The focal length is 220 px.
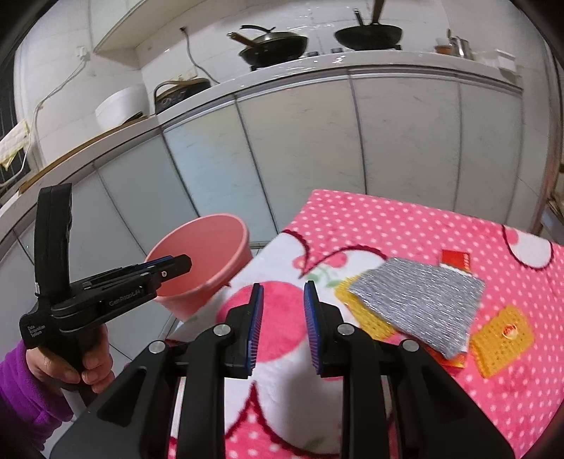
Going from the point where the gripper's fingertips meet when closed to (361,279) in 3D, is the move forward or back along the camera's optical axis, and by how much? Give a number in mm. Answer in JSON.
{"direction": "forward", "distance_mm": 76}

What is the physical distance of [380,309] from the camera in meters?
0.177

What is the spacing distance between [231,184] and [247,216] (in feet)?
0.550

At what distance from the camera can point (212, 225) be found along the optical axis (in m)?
0.447

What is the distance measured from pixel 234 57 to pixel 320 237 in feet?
4.214

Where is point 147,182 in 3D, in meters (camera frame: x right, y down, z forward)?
(-0.533, -0.201, 0.722)

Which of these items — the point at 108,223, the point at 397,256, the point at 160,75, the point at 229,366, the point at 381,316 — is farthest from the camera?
the point at 160,75

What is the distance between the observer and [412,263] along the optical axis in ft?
0.667

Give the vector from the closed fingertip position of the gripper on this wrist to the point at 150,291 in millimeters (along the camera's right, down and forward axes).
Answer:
(-100, 7, 8)

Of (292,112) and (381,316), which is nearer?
(381,316)

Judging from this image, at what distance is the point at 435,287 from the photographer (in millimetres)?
162

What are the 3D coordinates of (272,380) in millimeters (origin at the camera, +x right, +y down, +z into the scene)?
(-9, 134, 167)

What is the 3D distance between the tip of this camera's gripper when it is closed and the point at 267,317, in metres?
0.113

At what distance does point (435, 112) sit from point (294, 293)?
2.409 feet

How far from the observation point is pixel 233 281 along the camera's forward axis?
10.74 inches

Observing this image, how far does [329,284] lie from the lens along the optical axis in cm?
24.3

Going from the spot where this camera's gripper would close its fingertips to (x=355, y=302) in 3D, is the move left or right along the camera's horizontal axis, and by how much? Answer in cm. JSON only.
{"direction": "right", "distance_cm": 7.0}

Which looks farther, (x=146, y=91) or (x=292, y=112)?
(x=146, y=91)

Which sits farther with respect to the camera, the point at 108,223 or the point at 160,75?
the point at 160,75

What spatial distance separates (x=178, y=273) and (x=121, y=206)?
0.633 m

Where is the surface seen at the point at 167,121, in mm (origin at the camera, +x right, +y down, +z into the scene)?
(-484, -469, 728)

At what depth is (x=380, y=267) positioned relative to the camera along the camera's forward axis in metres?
0.222

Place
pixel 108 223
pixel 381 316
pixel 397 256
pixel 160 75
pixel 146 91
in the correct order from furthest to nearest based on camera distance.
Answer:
1. pixel 160 75
2. pixel 146 91
3. pixel 108 223
4. pixel 397 256
5. pixel 381 316

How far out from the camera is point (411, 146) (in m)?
0.610

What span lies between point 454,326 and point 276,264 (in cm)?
22.3

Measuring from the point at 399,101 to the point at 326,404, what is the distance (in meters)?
0.766

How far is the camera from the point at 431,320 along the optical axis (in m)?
0.141
